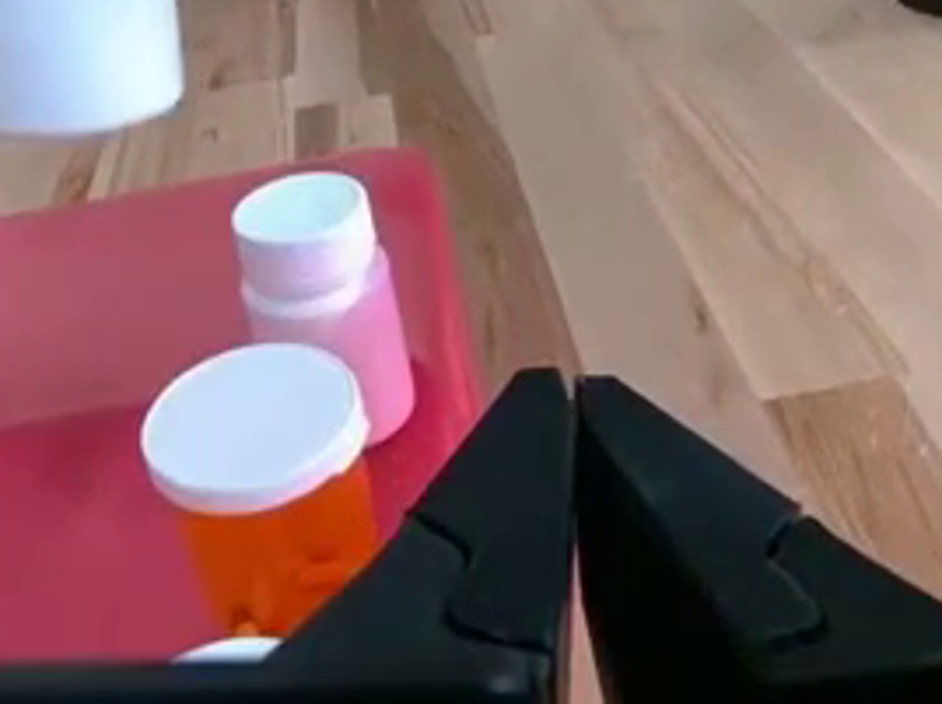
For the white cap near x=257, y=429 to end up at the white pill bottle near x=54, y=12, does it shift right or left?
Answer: left
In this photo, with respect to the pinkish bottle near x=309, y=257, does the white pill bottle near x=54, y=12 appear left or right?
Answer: left
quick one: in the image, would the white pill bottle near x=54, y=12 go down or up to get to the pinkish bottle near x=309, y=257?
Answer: down
